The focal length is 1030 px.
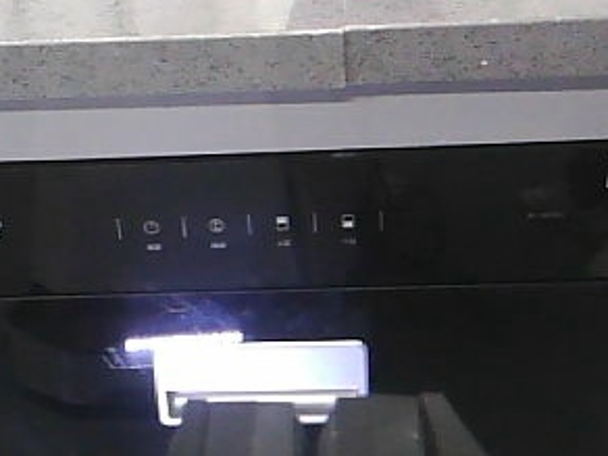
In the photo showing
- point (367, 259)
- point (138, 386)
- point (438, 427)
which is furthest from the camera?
point (138, 386)

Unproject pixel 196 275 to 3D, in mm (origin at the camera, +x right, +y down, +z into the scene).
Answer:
(-80, 36, 768)

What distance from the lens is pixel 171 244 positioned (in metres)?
0.76

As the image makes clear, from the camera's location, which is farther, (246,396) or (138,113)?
(246,396)

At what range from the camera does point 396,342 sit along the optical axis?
30.82 inches

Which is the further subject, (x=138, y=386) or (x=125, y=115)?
(x=138, y=386)

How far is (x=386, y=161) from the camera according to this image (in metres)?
0.72

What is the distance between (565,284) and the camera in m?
0.76

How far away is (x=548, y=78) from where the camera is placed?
677 millimetres

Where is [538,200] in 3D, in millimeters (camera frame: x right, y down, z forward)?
(166, -19, 727)

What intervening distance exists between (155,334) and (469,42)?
32.5cm

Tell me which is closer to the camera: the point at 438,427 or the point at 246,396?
the point at 438,427

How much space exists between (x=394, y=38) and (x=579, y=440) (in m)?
0.36

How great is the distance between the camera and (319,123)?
70.6 centimetres

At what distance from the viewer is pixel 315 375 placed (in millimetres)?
800

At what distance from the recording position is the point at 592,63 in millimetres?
668

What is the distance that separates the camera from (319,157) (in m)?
0.72

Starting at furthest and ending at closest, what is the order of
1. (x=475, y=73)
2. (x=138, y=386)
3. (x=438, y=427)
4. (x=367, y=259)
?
1. (x=138, y=386)
2. (x=367, y=259)
3. (x=475, y=73)
4. (x=438, y=427)

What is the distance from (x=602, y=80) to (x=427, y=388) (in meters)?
0.27

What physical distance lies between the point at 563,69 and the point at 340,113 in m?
0.15

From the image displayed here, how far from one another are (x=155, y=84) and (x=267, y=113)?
7.8 cm

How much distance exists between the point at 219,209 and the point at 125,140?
0.272 feet

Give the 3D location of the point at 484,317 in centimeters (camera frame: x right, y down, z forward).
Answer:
(13.4, 6.7, 77.0)
